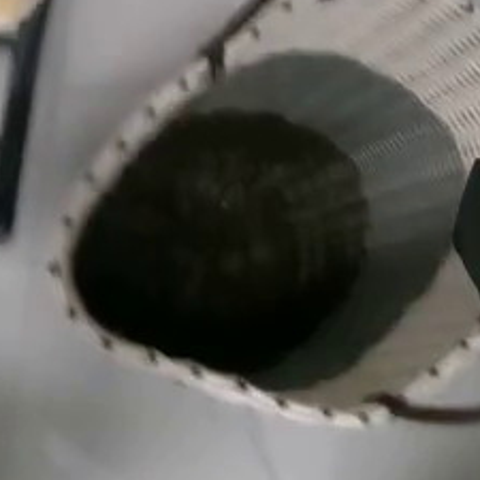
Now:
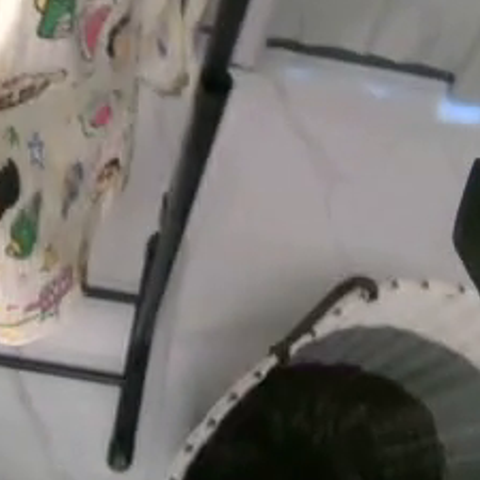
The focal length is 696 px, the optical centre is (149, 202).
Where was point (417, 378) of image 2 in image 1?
[348, 129]
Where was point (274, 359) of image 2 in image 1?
[201, 65]
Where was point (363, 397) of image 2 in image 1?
[283, 153]
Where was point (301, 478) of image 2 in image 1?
[209, 246]
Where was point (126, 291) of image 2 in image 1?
[1, 33]
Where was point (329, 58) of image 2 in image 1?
out of view
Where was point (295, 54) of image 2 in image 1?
out of view
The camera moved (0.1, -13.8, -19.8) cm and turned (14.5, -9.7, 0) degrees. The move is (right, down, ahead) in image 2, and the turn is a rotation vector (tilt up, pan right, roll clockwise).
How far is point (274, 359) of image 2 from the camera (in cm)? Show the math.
Same point in image 1: (201, 65)
Lens distortion: small
Corrected for the turn = (201, 65) rotated by (-14.5, 9.7, 0) degrees = (321, 242)
Parallax in y = 242 - 359 = -117 px
Pixels from centre = 242 - 202 = 40 px
Depth = (focal length * move down - pixels from centre * move ahead) / parallax = (696 * (-13.8) - 40 * (-19.8)) / (-117) = (-9604.8 - (-792)) / (-117) = -8812.8 / (-117) = 75.3 cm
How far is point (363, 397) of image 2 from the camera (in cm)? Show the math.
Same point in image 1: (283, 153)
Lens distortion: small
Corrected for the turn = (283, 153) rotated by (-14.5, 9.7, 0) degrees = (414, 333)
Parallax in y = 333 - 397 = -64 px
Pixels from centre = 333 - 202 = 131 px
Depth = (focal length * move down - pixels from centre * move ahead) / parallax = (696 * (-13.8) - 131 * (-19.8)) / (-64) = (-9604.8 - (-2593.8)) / (-64) = -7011 / (-64) = 109.5 cm
